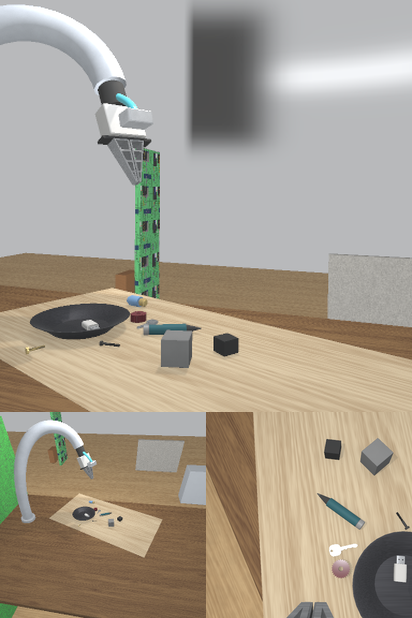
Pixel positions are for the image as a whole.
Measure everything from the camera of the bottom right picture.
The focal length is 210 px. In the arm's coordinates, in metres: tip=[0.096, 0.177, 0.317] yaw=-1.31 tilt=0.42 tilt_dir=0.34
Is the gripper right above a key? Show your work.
Key: at (339, 549)
Going straight down, the gripper lands at: (337, 578)
Gap right in the picture ≈ 0.003 m
Gap up in the picture ≈ 0.046 m
Picture right, in the arm's axes = (cos(yaw), sin(yaw)) = (cos(-1.31), sin(-1.31)) = (0.258, -0.966)
Picture up, in the arm's axes = (-sin(yaw), cos(yaw)) = (0.966, 0.258)
Move = gap right × picture right + gap up × picture up = 0.003 × (0.258, -0.966) + 0.046 × (0.966, 0.258) = (0.045, 0.009) m
New position = tip + move = (0.096, 0.177) + (0.045, 0.009) = (0.141, 0.186) m
Distance to move = √(0.045² + 0.009²) = 0.046 m
Lined up (within 0.02 m)? 0.046 ≥ 0.02, so no
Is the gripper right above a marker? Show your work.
Marker: at (342, 511)
Going straight down, the gripper lands at: (337, 578)
Gap right in the picture ≈ 0.008 m
Gap up in the picture ≈ 0.103 m
Picture right, in the arm's axes = (cos(yaw), sin(yaw)) = (cos(-1.31), sin(-1.31)) = (0.258, -0.966)
Picture up, in the arm's axes = (-sin(yaw), cos(yaw)) = (0.966, 0.258)
Move = gap right × picture right + gap up × picture up = 0.008 × (0.258, -0.966) + 0.103 × (0.966, 0.258) = (0.102, 0.019) m
New position = tip + move = (0.096, 0.177) + (0.102, 0.019) = (0.198, 0.196) m
Distance to move = √(0.102² + 0.019²) = 0.104 m
Lined up (within 0.02 m)? 0.104 ≥ 0.02, so no
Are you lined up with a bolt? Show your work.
Bolt: at (402, 521)
Going straight down, the gripper lands at: (337, 578)
Gap right in the picture ≈ 0.104 m
Gap up in the picture ≈ 0.089 m
Picture right, in the arm's axes = (cos(yaw), sin(yaw)) = (cos(-1.31), sin(-1.31)) = (0.258, -0.966)
Picture up, in the arm's axes = (-sin(yaw), cos(yaw)) = (0.966, 0.258)
Move = gap right × picture right + gap up × picture up = 0.104 × (0.258, -0.966) + 0.089 × (0.966, 0.258) = (0.113, -0.078) m
New position = tip + move = (0.096, 0.177) + (0.113, -0.078) = (0.209, 0.099) m
Distance to move = √(0.113² + (-0.078)²) = 0.137 m
Lined up (within 0.02 m)? 0.137 ≥ 0.02, so no
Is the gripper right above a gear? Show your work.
Gear: at (339, 572)
Going straight down, the gripper lands at: (337, 578)
Gap right in the picture ≈ 0.004 m
Gap up in the picture ≈ 0.010 m
Picture right, in the arm's axes = (cos(yaw), sin(yaw)) = (cos(-1.31), sin(-1.31)) = (0.258, -0.966)
Picture up, in the arm's axes = (-sin(yaw), cos(yaw)) = (0.966, 0.258)
Move = gap right × picture right + gap up × picture up = 0.004 × (0.258, -0.966) + 0.010 × (0.966, 0.258) = (0.011, -0.001) m
New position = tip + move = (0.096, 0.177) + (0.011, -0.001) = (0.107, 0.176) m
Distance to move = √(0.011² + (-0.001)²) = 0.011 m
Lined up (within 0.02 m)? 0.011 < 0.02, so yes
